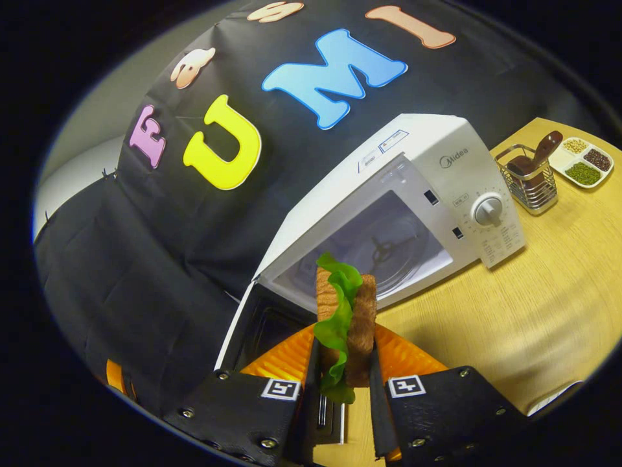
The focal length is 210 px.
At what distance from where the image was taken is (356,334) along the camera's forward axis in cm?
10.5

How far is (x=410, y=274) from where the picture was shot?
0.32 m

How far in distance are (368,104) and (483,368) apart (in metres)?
0.65

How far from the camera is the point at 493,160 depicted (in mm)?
133

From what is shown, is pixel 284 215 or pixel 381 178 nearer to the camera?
pixel 381 178

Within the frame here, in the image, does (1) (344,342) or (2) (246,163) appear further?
(2) (246,163)

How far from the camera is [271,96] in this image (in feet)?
1.55

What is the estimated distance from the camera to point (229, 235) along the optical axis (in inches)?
30.67

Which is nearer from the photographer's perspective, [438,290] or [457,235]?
[457,235]

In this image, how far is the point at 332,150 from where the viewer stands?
0.52 metres

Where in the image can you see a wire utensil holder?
(532,181)

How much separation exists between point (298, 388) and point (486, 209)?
0.788 feet

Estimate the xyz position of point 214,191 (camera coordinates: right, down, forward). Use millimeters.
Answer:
(-361, -173, 695)

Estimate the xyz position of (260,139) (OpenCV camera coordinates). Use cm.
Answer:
(-15.9, -31.2, 54.5)

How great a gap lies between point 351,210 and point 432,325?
23.7 centimetres

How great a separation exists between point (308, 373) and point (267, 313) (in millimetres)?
226

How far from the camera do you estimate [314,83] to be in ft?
1.40

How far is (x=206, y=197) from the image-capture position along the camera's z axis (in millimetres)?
718

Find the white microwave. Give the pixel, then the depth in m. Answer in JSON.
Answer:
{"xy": [444, 163], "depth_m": 0.151}
